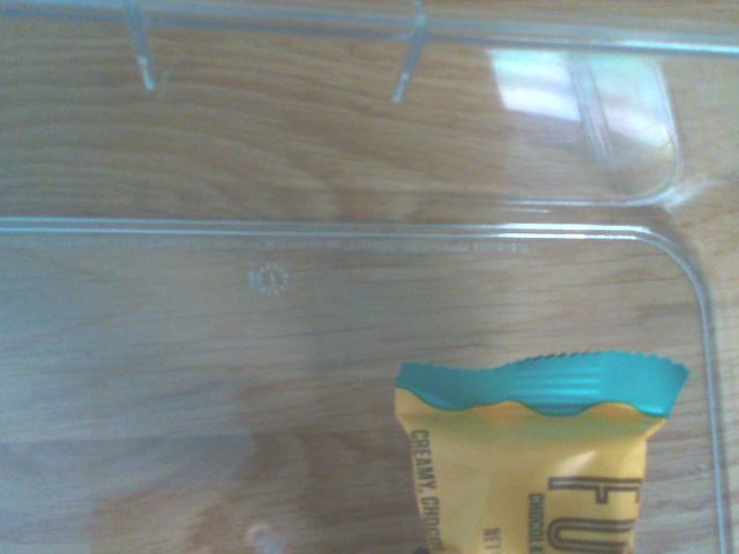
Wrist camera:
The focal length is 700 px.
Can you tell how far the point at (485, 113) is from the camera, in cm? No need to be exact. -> 18
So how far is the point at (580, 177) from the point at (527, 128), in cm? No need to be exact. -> 2
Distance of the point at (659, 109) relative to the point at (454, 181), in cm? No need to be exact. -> 6
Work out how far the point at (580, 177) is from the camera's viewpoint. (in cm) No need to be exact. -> 18
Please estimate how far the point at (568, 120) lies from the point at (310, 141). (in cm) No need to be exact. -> 7
